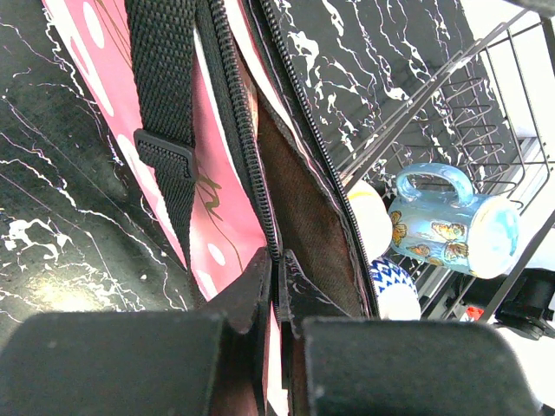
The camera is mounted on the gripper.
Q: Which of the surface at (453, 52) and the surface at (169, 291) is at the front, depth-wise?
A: The closer one is the surface at (169, 291).
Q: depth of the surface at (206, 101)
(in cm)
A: That's 10.9 centimeters.
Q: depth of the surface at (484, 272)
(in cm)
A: 33.2 centimeters.
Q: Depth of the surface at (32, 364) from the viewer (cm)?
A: 3.1 centimeters or so.
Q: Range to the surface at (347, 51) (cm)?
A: Depth: 38.6 centimeters.
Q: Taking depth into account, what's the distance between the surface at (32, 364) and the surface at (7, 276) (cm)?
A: I'd say 30.0 centimeters.
